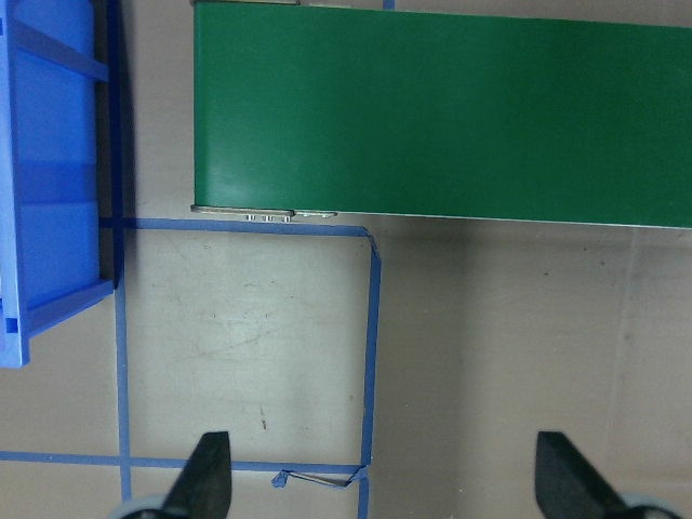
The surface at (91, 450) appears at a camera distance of 50 cm.
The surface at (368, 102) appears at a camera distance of 38 cm.
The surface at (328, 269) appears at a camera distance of 47 cm.
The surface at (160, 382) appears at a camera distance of 49 cm.
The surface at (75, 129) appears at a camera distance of 41 cm.
